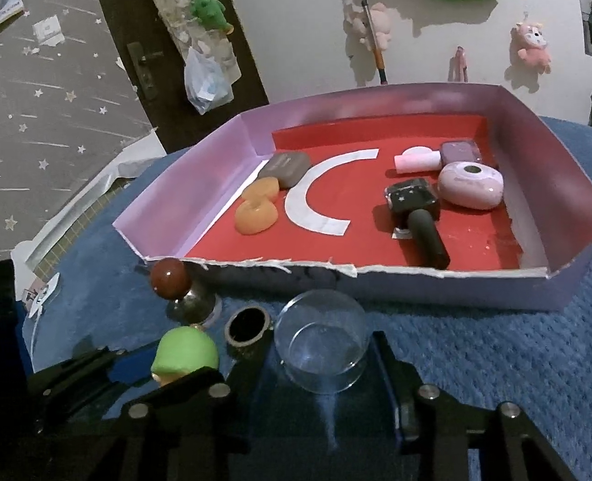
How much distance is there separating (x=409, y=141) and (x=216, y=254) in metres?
0.23

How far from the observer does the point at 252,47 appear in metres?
1.30

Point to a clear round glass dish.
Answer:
[322, 339]

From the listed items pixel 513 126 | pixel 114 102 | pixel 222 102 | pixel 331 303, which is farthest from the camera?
pixel 222 102

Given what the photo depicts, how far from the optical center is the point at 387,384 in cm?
7.9

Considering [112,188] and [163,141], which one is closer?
[112,188]

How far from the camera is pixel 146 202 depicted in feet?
0.77

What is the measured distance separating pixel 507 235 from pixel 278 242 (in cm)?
16.7

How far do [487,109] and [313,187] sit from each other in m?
0.20

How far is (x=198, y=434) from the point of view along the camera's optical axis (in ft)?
0.18

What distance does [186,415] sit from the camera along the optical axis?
63 millimetres

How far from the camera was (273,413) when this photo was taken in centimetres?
12.2

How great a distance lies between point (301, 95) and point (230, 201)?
4.526 ft

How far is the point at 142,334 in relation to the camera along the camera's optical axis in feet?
0.65

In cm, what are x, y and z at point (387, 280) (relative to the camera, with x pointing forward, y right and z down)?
(12.2, 4.2, 1.8)

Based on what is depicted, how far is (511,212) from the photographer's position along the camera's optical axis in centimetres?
16.1

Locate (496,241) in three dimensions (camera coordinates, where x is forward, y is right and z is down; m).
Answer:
(0.146, 0.127, -0.002)

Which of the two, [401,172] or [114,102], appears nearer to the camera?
[401,172]
